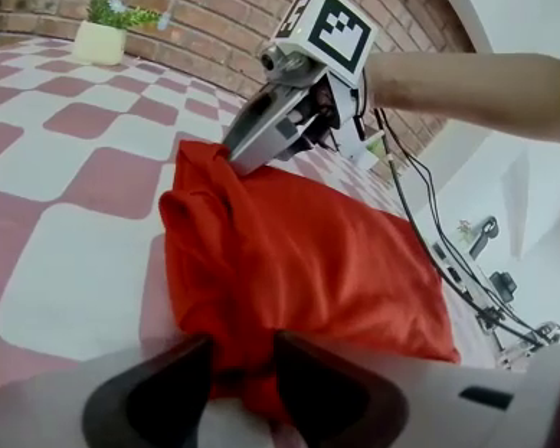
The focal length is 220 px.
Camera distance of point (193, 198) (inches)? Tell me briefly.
Point (193, 198) appears at a camera distance of 5.1 in.
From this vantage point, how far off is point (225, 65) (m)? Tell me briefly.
Measured from the camera, point (225, 65) is 0.509 m away.
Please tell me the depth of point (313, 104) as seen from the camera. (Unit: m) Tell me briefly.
In this image, the depth of point (313, 104) is roughly 0.191 m.
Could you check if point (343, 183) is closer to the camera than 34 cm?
no
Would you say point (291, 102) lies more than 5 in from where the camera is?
yes
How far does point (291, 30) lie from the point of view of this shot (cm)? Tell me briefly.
The depth of point (291, 30) is 15.5 cm.
